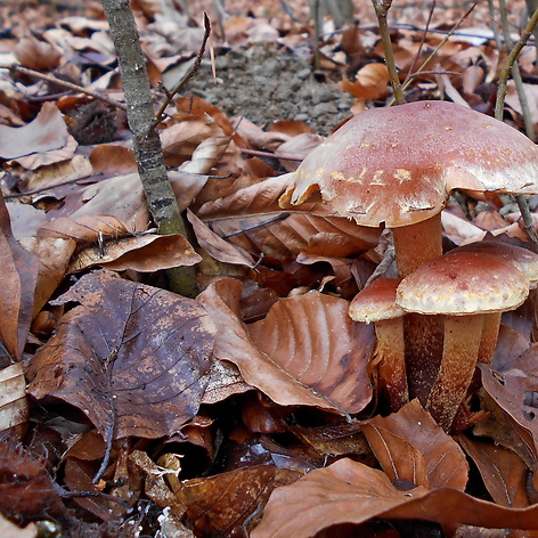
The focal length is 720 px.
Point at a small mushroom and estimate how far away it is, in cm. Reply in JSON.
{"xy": [461, 316], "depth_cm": 22.5}
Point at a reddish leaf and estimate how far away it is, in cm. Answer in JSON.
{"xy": [127, 356], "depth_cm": 21.9}
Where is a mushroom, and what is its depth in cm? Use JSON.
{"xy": [417, 188], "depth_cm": 20.7}
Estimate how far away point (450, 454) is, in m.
0.210
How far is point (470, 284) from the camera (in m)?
0.205
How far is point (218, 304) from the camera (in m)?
0.250
